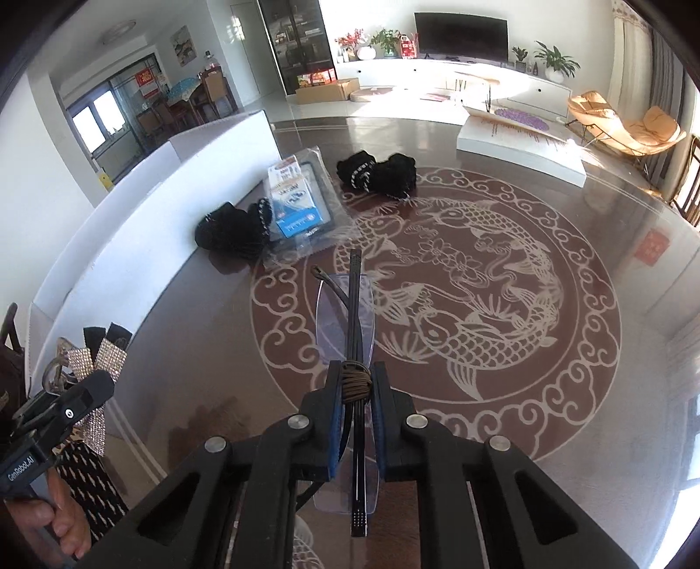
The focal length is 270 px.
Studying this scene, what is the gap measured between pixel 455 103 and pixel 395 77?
0.719 meters

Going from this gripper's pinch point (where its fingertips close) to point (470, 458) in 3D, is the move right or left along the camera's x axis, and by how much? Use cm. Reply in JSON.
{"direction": "right", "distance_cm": 3.2}

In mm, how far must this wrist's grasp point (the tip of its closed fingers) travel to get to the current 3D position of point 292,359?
86

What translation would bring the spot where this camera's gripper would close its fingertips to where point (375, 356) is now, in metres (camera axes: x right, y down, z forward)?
(0.014, 0.003, 0.061)

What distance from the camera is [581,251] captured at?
0.677 ft

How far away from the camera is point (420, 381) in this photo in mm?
175

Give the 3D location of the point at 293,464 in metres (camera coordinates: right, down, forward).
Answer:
(-0.016, 0.044, 0.062)

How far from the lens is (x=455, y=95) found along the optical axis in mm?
1876

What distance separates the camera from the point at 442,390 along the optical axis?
0.168 meters

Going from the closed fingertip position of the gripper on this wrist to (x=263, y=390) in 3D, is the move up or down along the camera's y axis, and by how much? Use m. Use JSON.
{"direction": "down", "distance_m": 0.031}

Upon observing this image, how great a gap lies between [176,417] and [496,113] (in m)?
2.636

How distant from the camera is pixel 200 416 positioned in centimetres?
18.2

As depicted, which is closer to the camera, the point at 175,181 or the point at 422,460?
the point at 422,460

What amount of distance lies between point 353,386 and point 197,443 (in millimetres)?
161

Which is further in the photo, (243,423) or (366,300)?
(366,300)

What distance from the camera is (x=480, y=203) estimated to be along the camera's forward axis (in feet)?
0.865

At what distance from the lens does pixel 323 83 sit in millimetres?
2167

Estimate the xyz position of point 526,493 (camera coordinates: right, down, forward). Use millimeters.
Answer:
(46, 51, 47)

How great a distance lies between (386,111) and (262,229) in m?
2.229

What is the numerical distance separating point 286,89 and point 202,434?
3714 mm

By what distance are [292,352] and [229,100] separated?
15.301 ft

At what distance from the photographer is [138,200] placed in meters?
0.402

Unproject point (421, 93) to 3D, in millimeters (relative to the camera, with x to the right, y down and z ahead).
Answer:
(661, -2035, 2019)

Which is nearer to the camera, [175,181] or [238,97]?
[175,181]

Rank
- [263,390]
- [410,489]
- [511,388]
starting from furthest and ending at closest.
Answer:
1. [263,390]
2. [511,388]
3. [410,489]

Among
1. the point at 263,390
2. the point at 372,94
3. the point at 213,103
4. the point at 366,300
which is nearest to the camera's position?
the point at 263,390

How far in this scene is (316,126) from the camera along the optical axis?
48.2 centimetres
